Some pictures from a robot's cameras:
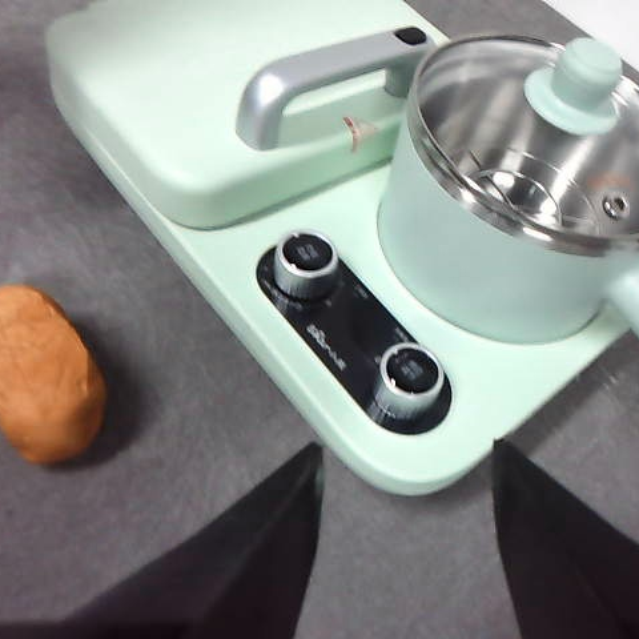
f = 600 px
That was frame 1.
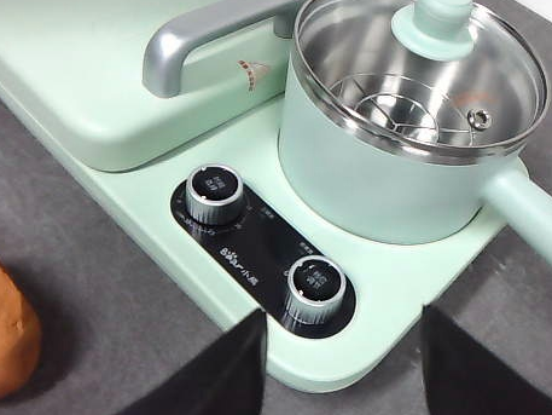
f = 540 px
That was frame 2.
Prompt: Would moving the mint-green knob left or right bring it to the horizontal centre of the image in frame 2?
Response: Left.

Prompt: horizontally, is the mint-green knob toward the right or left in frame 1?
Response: Right.

